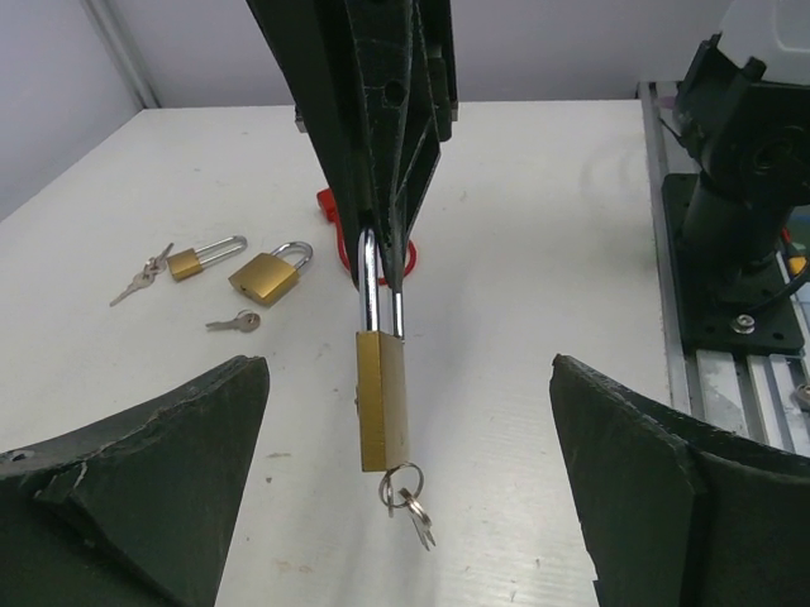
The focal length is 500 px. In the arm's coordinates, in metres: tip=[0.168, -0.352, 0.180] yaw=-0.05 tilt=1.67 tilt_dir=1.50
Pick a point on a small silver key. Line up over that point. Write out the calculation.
Small silver key: pixel (246, 321)
Spot straight below the gripper: (450, 558)
Error right in the image ≈ -0.154 m
Error up in the image ≈ 0.183 m
Image right, in the arm's axes = (cos(yaw), sin(yaw)) = (cos(-0.05), sin(-0.05)) = (0.999, -0.050)
Image up, in the arm's axes = (-sin(yaw), cos(yaw)) = (0.050, 0.999)
Move = error right * image right + error up * image up = -0.154 * (0.999, -0.050) + 0.183 * (0.050, 0.999) = (-0.145, 0.191) m
Target = tip + move = (0.168, -0.352) + (-0.145, 0.191) = (0.023, -0.161) m
Distance to move = sqrt((-0.145)^2 + 0.191^2) = 0.240 m
Lined up already (within 0.02 m)? 0.240 >= 0.02, so no
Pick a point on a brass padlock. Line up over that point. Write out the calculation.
Brass padlock: pixel (190, 262)
Spot straight below the gripper: (450, 558)
Error right in the image ≈ -0.221 m
Error up in the image ≈ 0.253 m
Image right, in the arm's axes = (cos(yaw), sin(yaw)) = (cos(-0.05), sin(-0.05)) = (0.999, -0.050)
Image up, in the arm's axes = (-sin(yaw), cos(yaw)) = (0.050, 0.999)
Move = error right * image right + error up * image up = -0.221 * (0.999, -0.050) + 0.253 * (0.050, 0.999) = (-0.208, 0.264) m
Target = tip + move = (0.168, -0.352) + (-0.208, 0.264) = (-0.040, -0.088) m
Distance to move = sqrt((-0.208)^2 + 0.264^2) = 0.336 m
Lined up already (within 0.02 m)? 0.336 >= 0.02, so no
